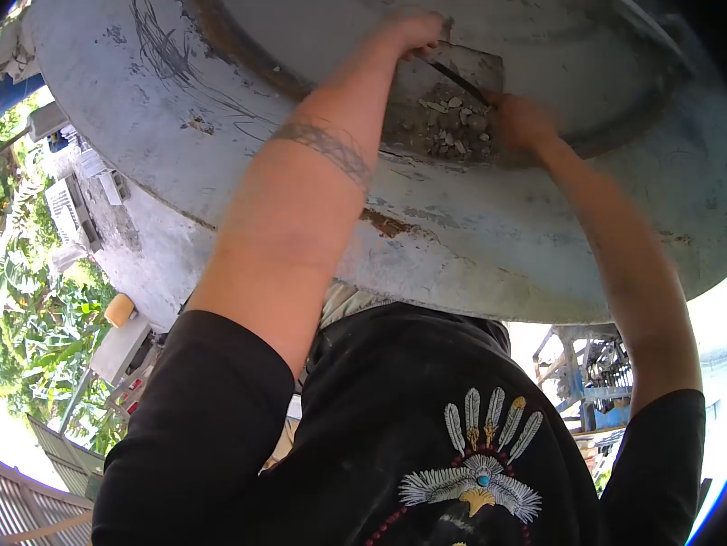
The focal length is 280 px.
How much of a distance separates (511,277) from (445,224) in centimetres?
12.1

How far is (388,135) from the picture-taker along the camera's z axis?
61.4 cm

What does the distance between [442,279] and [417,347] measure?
0.256 ft

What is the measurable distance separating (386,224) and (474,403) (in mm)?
240

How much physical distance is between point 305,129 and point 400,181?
316mm

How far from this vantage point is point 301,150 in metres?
0.168

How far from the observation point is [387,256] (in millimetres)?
304

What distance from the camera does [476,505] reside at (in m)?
0.105

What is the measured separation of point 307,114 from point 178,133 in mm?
244

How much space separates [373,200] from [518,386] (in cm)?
30.3

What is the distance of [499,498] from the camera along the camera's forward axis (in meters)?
0.105

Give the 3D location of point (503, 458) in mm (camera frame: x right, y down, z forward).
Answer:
(91, 114, 133)

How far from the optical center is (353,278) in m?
0.273

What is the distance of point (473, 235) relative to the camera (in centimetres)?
35.9

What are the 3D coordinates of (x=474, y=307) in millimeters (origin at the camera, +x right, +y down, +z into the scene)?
(116, 35, 275)

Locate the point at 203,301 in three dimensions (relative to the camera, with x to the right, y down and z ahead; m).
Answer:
(-0.089, 0.015, 0.139)

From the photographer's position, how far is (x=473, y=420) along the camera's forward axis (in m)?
0.159

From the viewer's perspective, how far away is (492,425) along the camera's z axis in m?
0.152
